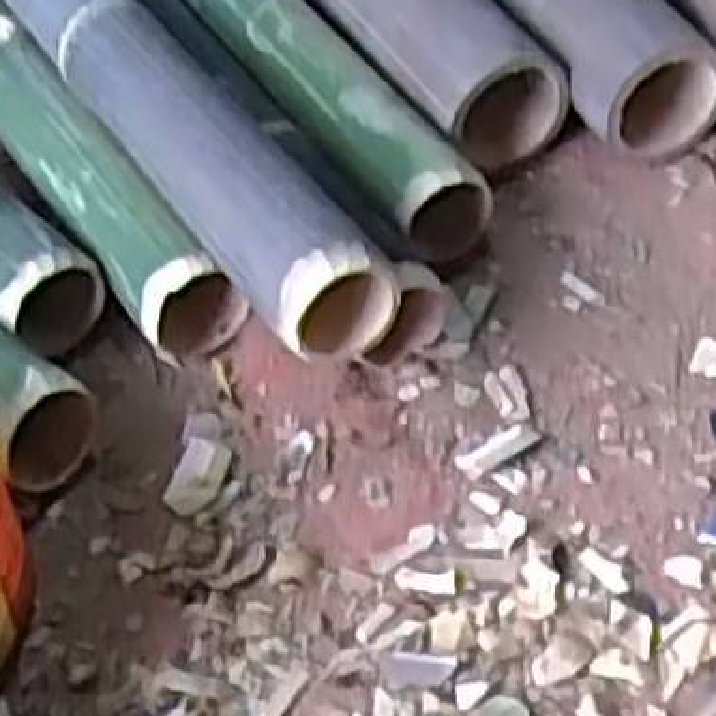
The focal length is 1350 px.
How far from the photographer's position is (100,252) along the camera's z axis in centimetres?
70.8

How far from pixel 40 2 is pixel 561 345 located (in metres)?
0.379

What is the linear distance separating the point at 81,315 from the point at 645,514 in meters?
0.303

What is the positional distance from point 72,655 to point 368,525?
141 millimetres

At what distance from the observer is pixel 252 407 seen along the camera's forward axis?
0.674m

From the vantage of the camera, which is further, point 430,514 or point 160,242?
point 160,242

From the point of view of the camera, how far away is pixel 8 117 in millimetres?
793

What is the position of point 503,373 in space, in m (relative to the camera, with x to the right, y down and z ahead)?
(0.072, 0.008, 0.669)

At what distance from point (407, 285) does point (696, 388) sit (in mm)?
148

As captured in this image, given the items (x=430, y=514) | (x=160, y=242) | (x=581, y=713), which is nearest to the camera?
(x=581, y=713)

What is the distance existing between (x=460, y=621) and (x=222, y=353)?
199 millimetres

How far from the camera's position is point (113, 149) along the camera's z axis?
728 mm

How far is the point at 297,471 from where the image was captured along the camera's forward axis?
647mm

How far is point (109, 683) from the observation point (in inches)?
23.16

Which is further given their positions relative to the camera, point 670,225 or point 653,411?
point 670,225

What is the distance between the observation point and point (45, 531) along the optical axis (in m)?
0.648

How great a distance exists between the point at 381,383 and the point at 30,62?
12.34 inches

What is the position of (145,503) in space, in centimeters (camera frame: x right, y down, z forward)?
(-10.0, 6.8, 64.7)

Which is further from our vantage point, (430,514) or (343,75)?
(343,75)

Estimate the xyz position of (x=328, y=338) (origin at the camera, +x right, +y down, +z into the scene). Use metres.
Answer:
(-0.013, -0.009, 0.595)

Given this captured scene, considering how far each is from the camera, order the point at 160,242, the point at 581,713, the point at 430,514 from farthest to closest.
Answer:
the point at 160,242
the point at 430,514
the point at 581,713

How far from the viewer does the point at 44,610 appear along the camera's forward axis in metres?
0.619

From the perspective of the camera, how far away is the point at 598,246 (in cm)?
71.7
